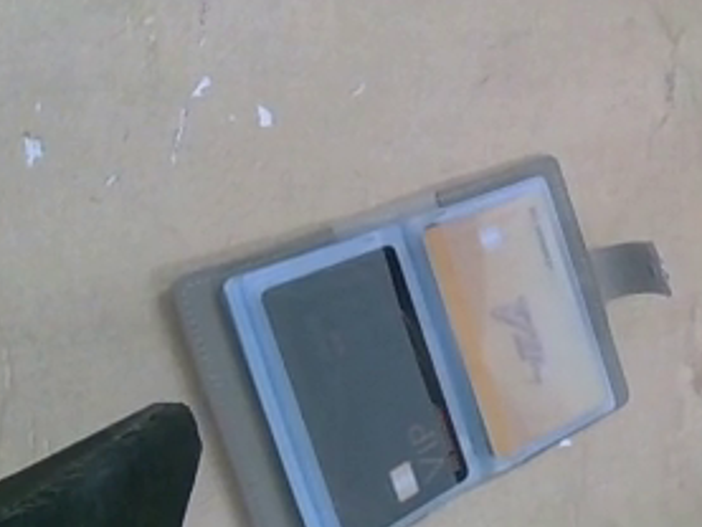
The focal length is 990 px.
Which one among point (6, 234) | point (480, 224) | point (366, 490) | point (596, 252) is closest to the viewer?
point (6, 234)

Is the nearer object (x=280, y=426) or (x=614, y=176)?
(x=280, y=426)

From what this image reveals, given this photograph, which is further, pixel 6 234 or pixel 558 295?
pixel 558 295

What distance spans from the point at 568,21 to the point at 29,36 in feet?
0.67

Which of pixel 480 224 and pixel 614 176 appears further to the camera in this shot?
pixel 614 176

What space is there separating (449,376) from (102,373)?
0.11 metres

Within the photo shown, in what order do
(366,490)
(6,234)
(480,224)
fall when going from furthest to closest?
1. (480,224)
2. (366,490)
3. (6,234)

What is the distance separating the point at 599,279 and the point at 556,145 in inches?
2.21

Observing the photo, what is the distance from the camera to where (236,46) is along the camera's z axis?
1.088 feet

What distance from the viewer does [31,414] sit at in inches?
11.63

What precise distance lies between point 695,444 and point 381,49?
8.26 inches

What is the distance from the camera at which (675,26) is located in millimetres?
420

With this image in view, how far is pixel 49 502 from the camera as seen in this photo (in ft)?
0.36

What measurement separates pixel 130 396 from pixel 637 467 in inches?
7.91

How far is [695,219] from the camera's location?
1.360 feet

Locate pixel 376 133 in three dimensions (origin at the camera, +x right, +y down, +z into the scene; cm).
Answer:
(1.0, -4.6, 35.1)

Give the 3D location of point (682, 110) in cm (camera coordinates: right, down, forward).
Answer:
(14.6, -6.8, 41.8)

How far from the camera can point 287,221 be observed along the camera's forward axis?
33.4cm

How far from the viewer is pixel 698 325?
41.0cm

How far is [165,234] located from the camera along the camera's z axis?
31.7 cm

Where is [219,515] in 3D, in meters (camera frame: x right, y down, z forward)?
(-0.039, 0.077, 0.315)

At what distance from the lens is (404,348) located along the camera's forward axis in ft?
1.09

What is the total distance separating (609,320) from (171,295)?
174 mm
